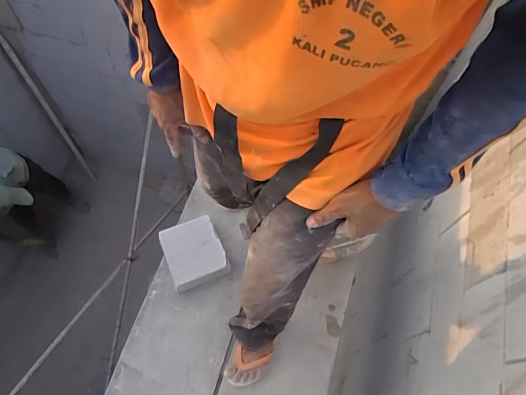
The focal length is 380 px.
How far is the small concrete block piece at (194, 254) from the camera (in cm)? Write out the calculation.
Opposite edges: (182, 222), (202, 283)
True span ≈ 21.3 cm
Apparent span = √((202 − 182)² + (283 − 222)²) = 64 px
Depth = focal length × true span / apparent span = 380 × 21.3 / 64 = 126.5 cm
